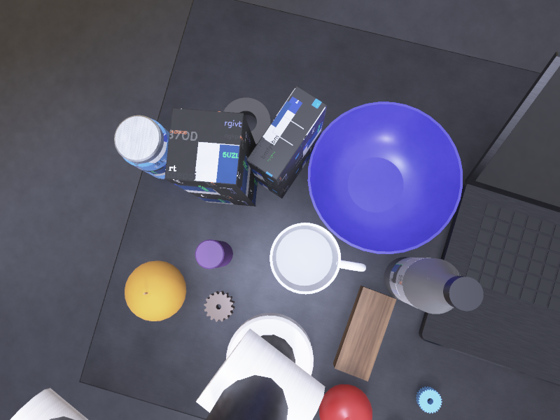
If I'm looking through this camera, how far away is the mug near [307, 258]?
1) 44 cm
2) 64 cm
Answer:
2
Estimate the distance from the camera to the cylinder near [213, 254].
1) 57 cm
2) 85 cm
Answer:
1
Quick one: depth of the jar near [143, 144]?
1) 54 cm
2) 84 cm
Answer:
1
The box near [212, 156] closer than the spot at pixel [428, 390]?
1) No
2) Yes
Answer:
2
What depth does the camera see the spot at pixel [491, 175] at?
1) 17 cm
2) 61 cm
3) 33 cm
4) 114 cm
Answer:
2
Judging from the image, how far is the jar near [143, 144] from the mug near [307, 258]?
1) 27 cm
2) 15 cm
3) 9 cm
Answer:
1
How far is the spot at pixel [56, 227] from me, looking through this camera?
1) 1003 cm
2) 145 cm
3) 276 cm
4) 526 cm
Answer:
2
